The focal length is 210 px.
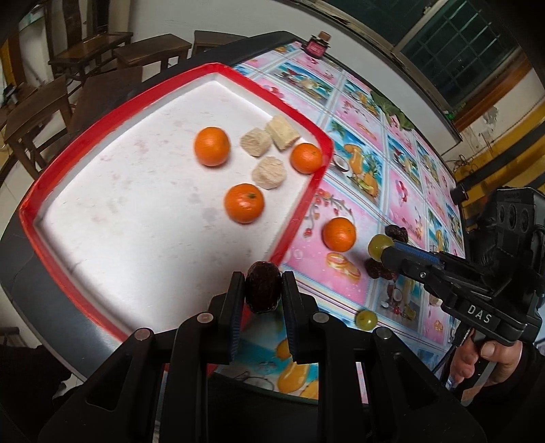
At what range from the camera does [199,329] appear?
0.07m

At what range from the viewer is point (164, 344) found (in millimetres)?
65

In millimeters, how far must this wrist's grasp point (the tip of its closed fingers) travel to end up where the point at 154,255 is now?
87

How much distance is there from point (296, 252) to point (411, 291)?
0.22m

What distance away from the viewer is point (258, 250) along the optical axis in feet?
0.61

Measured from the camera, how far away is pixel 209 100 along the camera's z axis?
22.9 centimetres

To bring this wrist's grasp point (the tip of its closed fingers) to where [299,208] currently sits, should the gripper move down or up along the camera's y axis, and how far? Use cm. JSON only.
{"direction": "up", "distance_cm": 5.0}

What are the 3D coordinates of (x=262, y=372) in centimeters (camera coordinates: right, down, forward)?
(0.1, 12.9, 14.9)

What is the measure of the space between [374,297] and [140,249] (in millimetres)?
256

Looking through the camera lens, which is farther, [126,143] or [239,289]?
[126,143]

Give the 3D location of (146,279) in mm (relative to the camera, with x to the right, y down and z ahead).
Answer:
(-88, 44, 140)

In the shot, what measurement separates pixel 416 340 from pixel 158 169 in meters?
0.41

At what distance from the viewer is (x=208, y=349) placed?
65mm

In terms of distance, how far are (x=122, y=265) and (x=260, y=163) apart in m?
0.15

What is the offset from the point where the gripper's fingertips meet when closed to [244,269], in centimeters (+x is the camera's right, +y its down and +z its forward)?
(-1.4, 0.4, 4.4)

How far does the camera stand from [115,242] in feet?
0.45

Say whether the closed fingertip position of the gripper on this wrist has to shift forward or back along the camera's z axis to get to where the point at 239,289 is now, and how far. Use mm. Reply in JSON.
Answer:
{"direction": "back", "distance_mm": 29}

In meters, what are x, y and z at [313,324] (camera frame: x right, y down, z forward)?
(0.020, 0.040, 0.074)

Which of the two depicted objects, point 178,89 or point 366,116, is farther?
point 366,116

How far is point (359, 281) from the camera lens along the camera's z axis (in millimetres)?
220

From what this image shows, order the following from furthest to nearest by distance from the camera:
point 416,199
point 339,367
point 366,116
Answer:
point 366,116, point 416,199, point 339,367

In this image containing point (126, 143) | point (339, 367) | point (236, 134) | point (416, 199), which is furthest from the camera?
point (416, 199)

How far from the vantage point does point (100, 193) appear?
144mm

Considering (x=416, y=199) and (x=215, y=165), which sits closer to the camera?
(x=215, y=165)

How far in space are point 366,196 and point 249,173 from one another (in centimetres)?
18.0

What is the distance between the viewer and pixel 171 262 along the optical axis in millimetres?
153

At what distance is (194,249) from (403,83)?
4.698 ft
